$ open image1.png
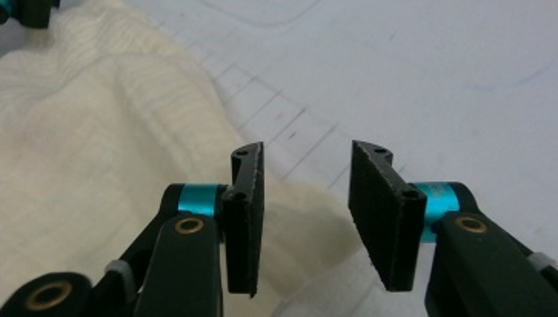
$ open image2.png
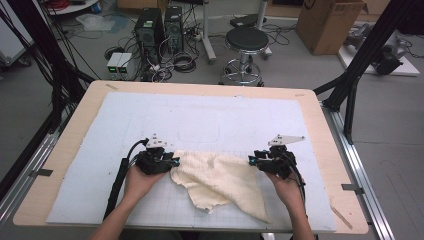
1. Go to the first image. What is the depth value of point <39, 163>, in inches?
7
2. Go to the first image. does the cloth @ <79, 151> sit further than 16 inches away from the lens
no
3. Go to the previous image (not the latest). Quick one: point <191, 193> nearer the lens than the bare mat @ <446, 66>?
yes
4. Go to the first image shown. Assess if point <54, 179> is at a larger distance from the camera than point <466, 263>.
yes
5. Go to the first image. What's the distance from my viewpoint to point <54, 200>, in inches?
7
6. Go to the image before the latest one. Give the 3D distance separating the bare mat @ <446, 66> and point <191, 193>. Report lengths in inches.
6
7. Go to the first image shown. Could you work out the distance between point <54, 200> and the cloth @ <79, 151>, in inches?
1
